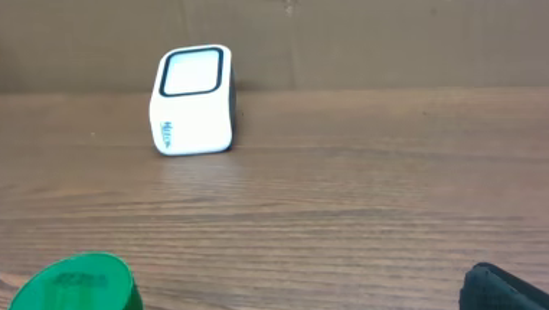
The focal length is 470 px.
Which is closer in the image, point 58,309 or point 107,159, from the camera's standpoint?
point 58,309

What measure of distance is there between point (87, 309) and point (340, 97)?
1.464 ft

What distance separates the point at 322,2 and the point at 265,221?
0.31 metres

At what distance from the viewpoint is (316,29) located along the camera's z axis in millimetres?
604

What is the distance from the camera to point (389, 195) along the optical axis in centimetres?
42.3

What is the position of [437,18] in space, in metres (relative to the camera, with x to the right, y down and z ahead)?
(0.194, -0.164, 0.561)

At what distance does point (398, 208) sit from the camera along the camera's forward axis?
406 mm

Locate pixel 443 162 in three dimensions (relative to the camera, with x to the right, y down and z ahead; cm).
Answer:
(15.9, 0.6, 45.8)

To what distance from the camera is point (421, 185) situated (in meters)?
0.43

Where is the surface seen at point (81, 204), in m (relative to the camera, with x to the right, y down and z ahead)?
(-0.194, 0.049, 0.462)

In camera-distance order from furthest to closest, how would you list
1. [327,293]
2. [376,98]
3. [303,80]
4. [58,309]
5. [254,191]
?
[303,80]
[376,98]
[254,191]
[327,293]
[58,309]

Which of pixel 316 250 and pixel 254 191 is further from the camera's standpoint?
pixel 254 191

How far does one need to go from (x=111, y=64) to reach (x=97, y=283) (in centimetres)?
53.9

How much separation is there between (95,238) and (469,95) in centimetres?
44.8

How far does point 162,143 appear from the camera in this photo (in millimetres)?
515

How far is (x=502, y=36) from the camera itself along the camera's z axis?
0.56 m

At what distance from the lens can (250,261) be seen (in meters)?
0.37

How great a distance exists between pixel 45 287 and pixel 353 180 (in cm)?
28.5

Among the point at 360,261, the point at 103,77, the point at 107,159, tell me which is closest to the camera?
the point at 360,261

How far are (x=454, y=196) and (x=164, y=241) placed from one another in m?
0.25

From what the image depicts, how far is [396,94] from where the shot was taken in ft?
1.97

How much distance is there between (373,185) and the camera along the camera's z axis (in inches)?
17.23
